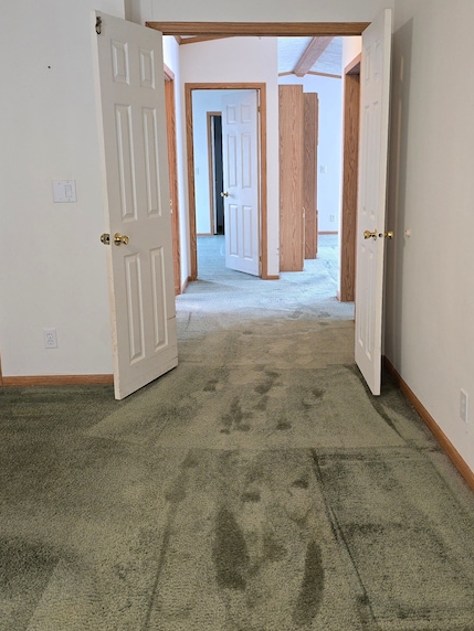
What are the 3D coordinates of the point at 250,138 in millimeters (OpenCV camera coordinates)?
(149, -1978, 6875)

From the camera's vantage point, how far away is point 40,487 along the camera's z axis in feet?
8.84

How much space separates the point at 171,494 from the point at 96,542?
38cm

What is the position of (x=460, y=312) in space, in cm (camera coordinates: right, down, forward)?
(95, -1, 260)

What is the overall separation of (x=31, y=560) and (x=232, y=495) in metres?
0.77

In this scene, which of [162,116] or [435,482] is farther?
[162,116]

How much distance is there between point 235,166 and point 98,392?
4.16 m

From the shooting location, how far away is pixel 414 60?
10.5ft

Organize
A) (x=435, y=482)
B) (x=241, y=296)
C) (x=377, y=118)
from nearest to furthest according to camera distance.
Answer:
(x=435, y=482) → (x=377, y=118) → (x=241, y=296)

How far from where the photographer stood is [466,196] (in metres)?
2.49

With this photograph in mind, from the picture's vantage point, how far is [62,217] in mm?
3685

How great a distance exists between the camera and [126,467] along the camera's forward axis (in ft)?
9.29

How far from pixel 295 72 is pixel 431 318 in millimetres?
7474

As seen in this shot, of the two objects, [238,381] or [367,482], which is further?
[238,381]

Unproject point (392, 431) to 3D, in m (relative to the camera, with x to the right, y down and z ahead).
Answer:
(0.77, 0.57, 3.07)

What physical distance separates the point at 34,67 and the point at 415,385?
2734 mm

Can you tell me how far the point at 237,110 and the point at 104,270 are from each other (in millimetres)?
3929

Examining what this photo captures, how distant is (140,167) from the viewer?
11.6ft

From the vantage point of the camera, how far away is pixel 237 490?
2601 millimetres

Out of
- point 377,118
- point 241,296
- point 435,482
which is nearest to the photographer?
point 435,482

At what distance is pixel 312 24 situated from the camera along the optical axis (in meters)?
3.68

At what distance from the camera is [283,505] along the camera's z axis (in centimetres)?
247
